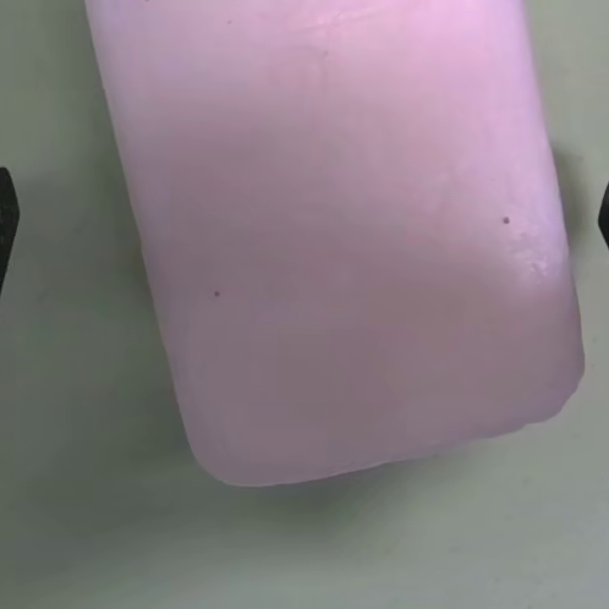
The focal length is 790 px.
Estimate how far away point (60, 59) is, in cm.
13.3
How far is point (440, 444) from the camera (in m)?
0.114
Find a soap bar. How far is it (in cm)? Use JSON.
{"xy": [306, 16], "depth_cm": 10.6}
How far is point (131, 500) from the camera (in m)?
0.141
